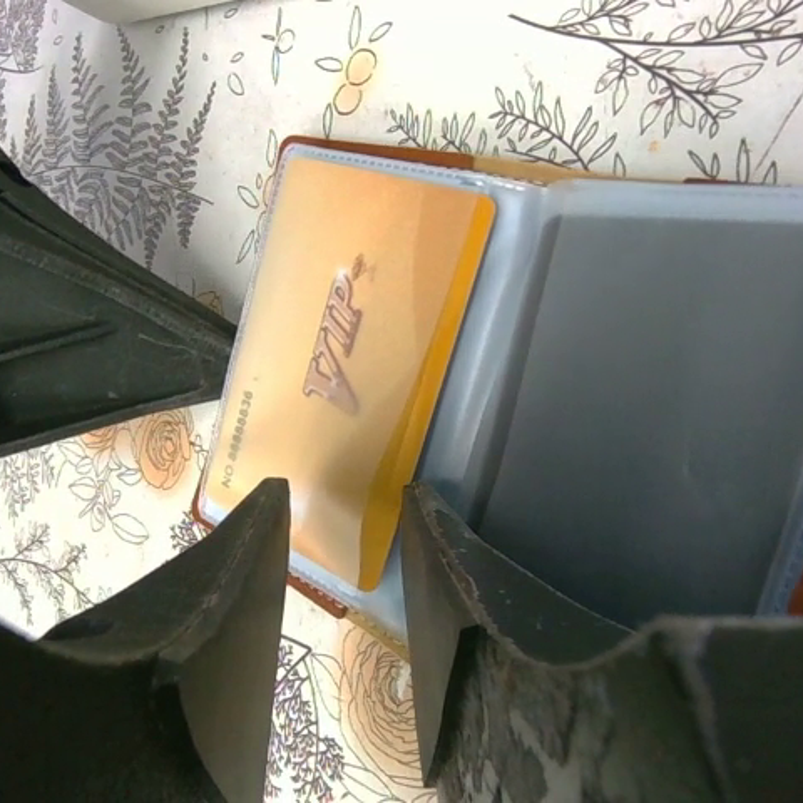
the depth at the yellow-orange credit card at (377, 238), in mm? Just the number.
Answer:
151
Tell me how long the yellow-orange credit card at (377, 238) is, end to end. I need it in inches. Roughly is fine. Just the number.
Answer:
3
